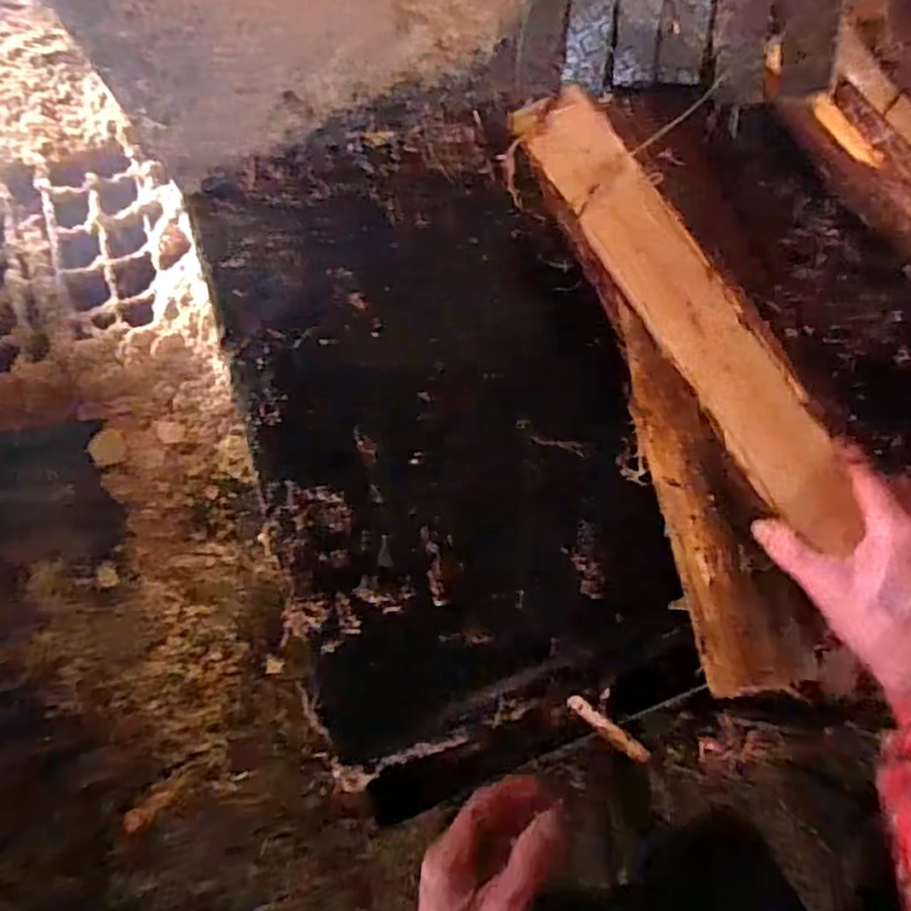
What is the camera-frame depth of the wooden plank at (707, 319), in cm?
48.7
